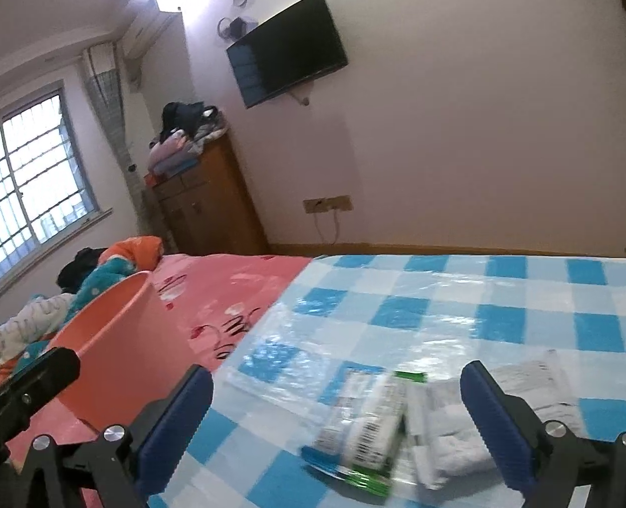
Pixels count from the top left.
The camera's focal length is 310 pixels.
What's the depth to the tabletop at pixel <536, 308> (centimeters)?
25.8 centimeters

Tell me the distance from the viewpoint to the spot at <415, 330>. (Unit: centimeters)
29.8 centimeters

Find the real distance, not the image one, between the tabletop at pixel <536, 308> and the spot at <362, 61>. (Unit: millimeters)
1341 millimeters

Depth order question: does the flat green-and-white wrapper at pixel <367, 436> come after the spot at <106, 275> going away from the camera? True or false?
false

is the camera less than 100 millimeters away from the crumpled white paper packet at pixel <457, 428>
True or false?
false

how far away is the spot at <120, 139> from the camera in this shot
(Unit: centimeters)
222.7 centimeters

